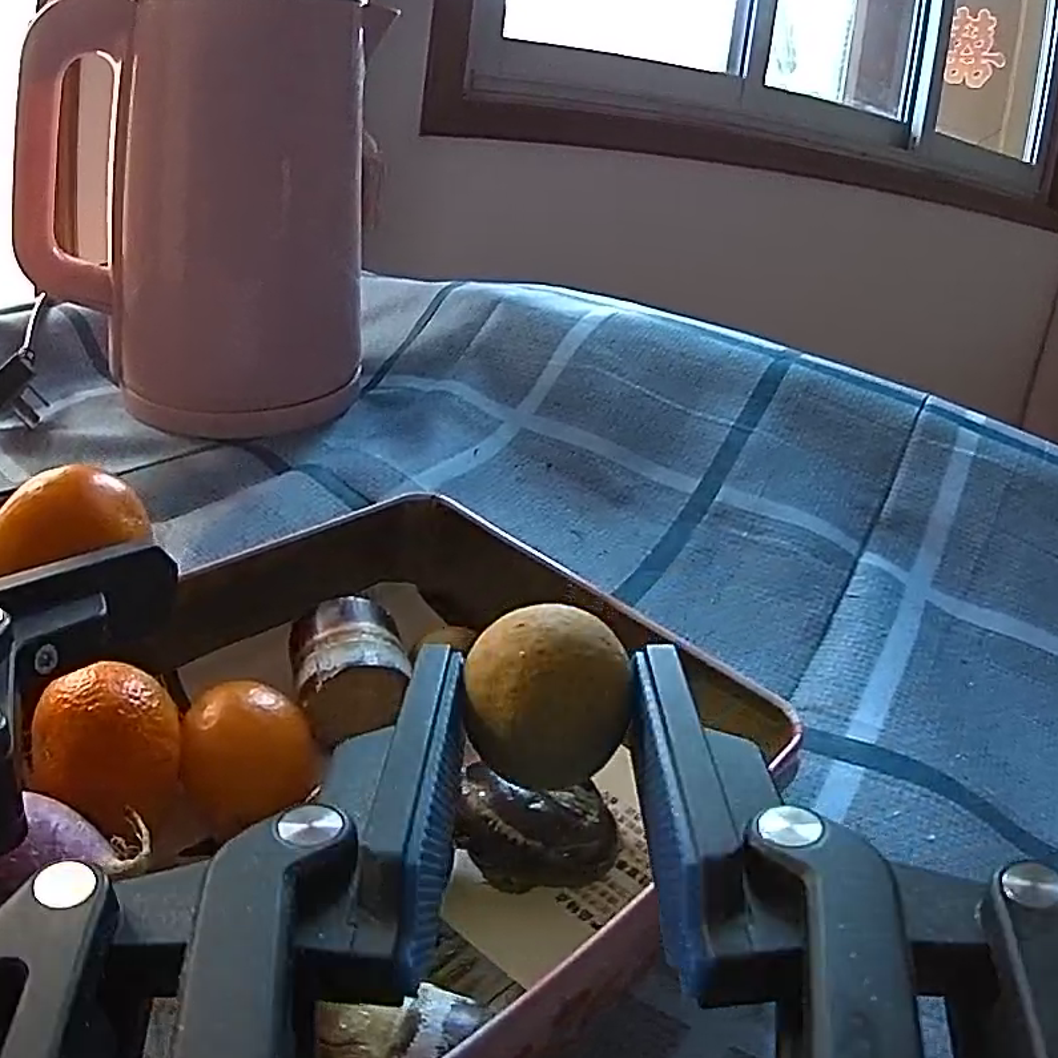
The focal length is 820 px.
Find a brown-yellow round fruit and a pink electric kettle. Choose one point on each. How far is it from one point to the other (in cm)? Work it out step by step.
Brown-yellow round fruit: pixel (547, 679), depth: about 10.6 cm
Pink electric kettle: pixel (230, 282), depth: about 36.7 cm
Gap in the image plane: about 18.7 cm
Depth gap = 36.7 - 10.6 = 26.1 cm
Straight-line distance = sqrt(gap in the image plane^2 + depth gap^2) = sqrt(18.7^2 + 26.1^2) = 32.1 cm
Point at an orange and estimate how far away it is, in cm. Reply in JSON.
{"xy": [67, 510], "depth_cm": 13.5}
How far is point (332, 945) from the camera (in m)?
0.07
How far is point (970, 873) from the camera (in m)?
0.19
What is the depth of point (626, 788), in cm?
21.8
